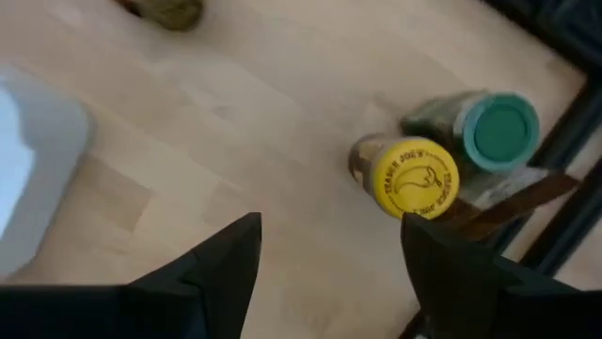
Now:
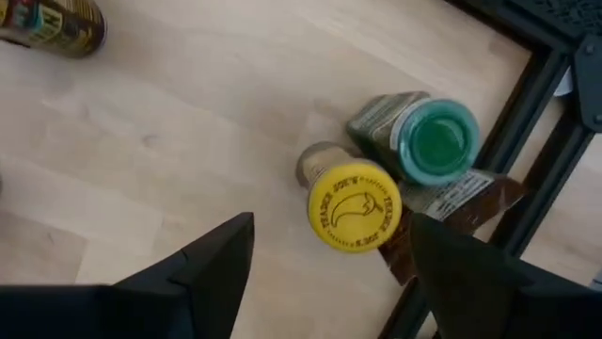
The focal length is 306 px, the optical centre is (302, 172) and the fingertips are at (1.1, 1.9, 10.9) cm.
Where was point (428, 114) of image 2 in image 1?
[494, 105]
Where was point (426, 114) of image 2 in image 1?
[492, 105]
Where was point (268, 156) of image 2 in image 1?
[325, 140]
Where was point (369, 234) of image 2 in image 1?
[425, 206]
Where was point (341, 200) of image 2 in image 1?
[405, 170]
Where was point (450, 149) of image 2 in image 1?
[512, 139]
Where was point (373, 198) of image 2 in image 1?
[435, 172]
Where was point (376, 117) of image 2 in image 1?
[438, 108]
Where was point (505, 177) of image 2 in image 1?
[561, 172]
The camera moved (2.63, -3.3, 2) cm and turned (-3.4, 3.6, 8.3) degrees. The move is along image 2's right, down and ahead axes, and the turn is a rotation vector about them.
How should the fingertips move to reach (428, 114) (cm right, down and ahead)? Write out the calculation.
Match in image 1: (494, 105)
Lens distortion: small
Corrected for the turn = (494, 105) rotated by (3.4, -3.6, -8.3) degrees = (459, 63)
Parallax in y = 63 - 114 = -51 px
Pixels from centre = 63 - 172 = -109 px
Depth = (focal length · move down - pixels from centre · move ahead) / parallax = (306 · (-3.3) - (-109) · 2) / (-51) = (-1009.8 - (-218)) / (-51) = -791.8 / (-51) = 15.5 cm
Right of the camera = (x - centre x) · depth / focal length = (428 - 302) · 15.5 / 306 = 6.4 cm
Down from the camera = (y - centre y) · depth / focal length = (114 - 172) · 15.5 / 306 = -2.9 cm
Offset = (right, down, depth) - fingertips = (6.4, -2.9, 15.5) - (1.1, 1.9, 10.9) = (5.3, -4.8, 4.6) cm
Between the fingers? no
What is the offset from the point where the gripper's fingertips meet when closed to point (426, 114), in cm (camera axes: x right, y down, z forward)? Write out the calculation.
Match in image 1: (492, 105)
Lens distortion: small
Corrected for the turn = (492, 105) rotated by (3.4, -3.6, -8.3) degrees = (457, 63)
Parallax in y = 63 - 114 = -51 px
Pixels from centre = 63 - 172 = -109 px
Depth = (focal length · move down - pixels from centre · move ahead) / parallax = (306 · (-3.3) - (-109) · 2) / (-51) = (-1009.8 - (-218)) / (-51) = -791.8 / (-51) = 15.5 cm
Right of the camera = (x - centre x) · depth / focal length = (426 - 302) · 15.5 / 306 = 6.3 cm
Down from the camera = (y - centre y) · depth / focal length = (114 - 172) · 15.5 / 306 = -2.9 cm
Offset = (right, down, depth) - fingertips = (6.3, -2.9, 15.5) - (1.1, 1.9, 10.9) = (5.2, -4.8, 4.6) cm
Between the fingers? no
